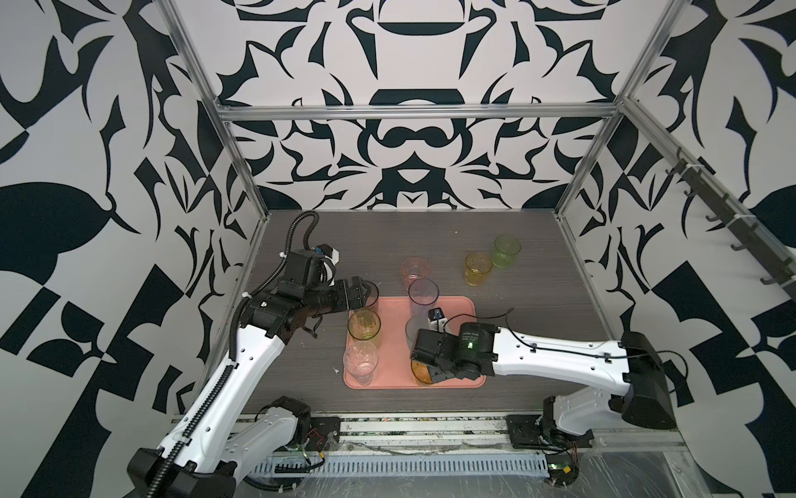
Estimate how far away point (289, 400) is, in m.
0.689
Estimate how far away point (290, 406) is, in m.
0.663
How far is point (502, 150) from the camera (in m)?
1.093
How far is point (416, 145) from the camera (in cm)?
107.5
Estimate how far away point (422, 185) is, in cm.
119.4
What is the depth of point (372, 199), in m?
1.249
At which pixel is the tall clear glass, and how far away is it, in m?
(361, 362), 0.848 m
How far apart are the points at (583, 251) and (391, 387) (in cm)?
85.9
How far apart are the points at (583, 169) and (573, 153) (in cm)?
6.8
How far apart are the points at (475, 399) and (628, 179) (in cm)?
77.0
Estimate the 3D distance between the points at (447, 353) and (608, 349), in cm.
24.2
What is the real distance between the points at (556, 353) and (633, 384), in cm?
9.3
